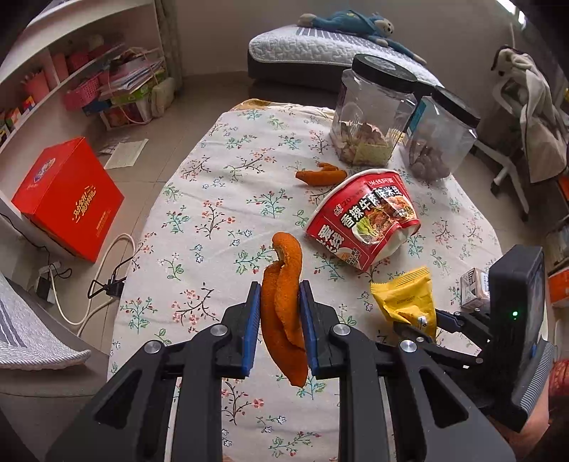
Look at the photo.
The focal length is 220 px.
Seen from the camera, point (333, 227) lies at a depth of 23.5 centimeters.
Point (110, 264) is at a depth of 48.9 centimeters.
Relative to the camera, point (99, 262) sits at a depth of 48.9 centimeters.
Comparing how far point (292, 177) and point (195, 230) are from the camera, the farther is point (292, 177).
